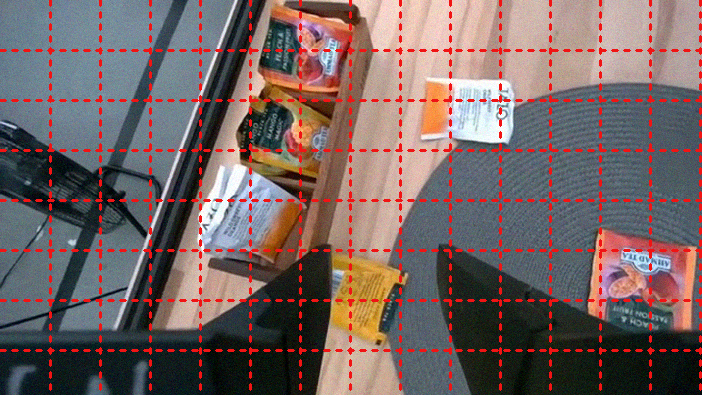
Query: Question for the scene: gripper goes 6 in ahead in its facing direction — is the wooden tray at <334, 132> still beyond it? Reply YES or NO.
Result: YES.
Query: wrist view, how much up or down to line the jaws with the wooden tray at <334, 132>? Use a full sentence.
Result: The up/down offset of the wooden tray at <334, 132> from the tool axis, in the tool frame, is 0.3 in up.
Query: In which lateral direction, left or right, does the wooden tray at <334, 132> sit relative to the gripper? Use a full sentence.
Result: Measured against the claw, the wooden tray at <334, 132> lies left.
